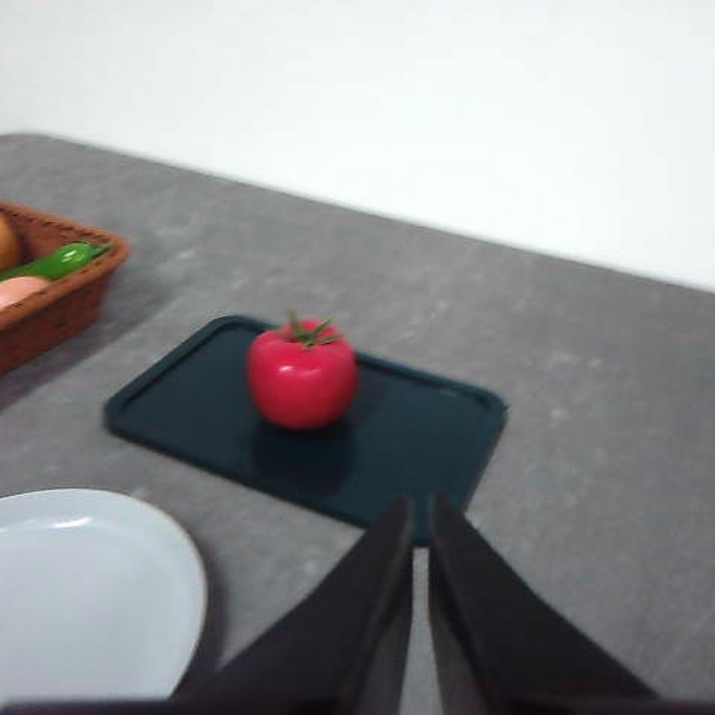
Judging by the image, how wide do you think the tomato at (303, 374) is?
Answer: Roughly 7.5 centimeters.
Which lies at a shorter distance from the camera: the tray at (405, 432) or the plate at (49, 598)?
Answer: The plate.
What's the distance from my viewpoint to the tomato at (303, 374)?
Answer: Roughly 44.6 centimeters.
